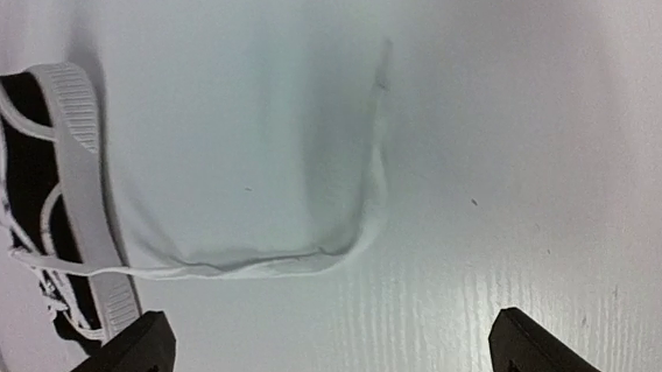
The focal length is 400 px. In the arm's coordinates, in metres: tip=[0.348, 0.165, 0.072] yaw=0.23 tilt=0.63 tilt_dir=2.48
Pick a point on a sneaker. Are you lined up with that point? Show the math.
Sneaker: at (37, 118)
Spot straight below the gripper: (409, 254)
Gap right in the image ≈ -0.217 m
Gap up in the image ≈ 0.066 m
Image right, in the arm's axes = (cos(yaw), sin(yaw)) = (cos(0.23), sin(0.23)) = (0.974, 0.228)
Image up, in the arm's axes = (-sin(yaw), cos(yaw)) = (-0.228, 0.974)
Move = gap right × image right + gap up × image up = -0.217 × (0.974, 0.228) + 0.066 × (-0.228, 0.974) = (-0.226, 0.015) m
Target = tip + move = (0.348, 0.165) + (-0.226, 0.015) = (0.122, 0.180) m
Length of the move = √((-0.226)² + 0.015²) = 0.226 m
Lined up (within 0.02 m)? 0.226 ≥ 0.02, so no
